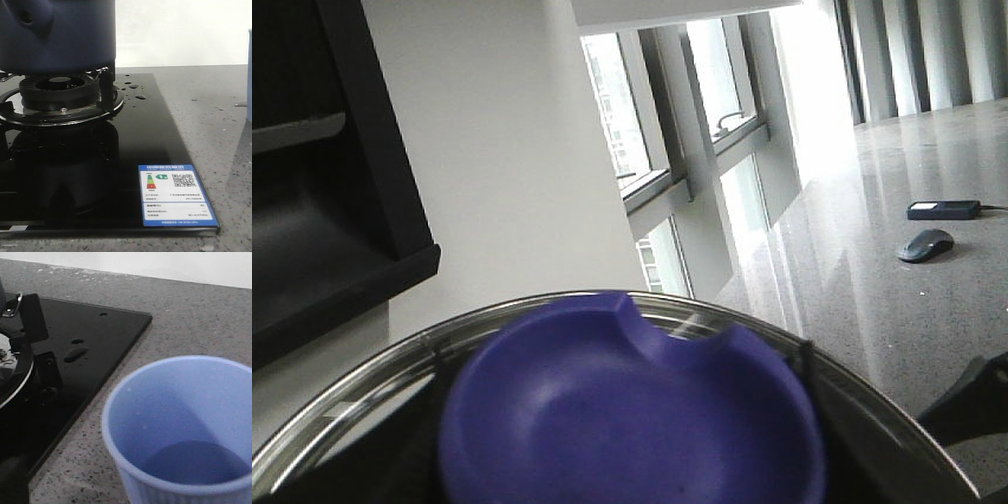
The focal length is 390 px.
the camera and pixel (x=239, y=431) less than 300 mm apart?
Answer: yep
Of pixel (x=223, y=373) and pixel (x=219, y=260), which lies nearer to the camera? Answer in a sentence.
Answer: When pixel (x=223, y=373) and pixel (x=219, y=260) are compared by distance to the camera, the closer is pixel (x=223, y=373).
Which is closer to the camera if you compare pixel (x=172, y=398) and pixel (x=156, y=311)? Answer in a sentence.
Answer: Depth-wise, of pixel (x=172, y=398) and pixel (x=156, y=311), the nearer is pixel (x=172, y=398).
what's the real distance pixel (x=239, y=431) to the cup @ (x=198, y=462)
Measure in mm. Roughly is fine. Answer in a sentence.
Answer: The distance from pixel (x=239, y=431) to the cup @ (x=198, y=462) is 34 mm.
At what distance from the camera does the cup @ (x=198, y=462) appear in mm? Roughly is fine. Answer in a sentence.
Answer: From where the picture was taken, the cup @ (x=198, y=462) is about 221 mm away.
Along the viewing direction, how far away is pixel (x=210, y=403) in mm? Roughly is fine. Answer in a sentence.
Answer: Measured from the camera, pixel (x=210, y=403) is 206 mm away.
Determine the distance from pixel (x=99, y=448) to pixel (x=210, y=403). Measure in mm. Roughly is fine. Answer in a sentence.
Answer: Pixel (x=210, y=403) lies at a distance from pixel (x=99, y=448) of about 118 mm.
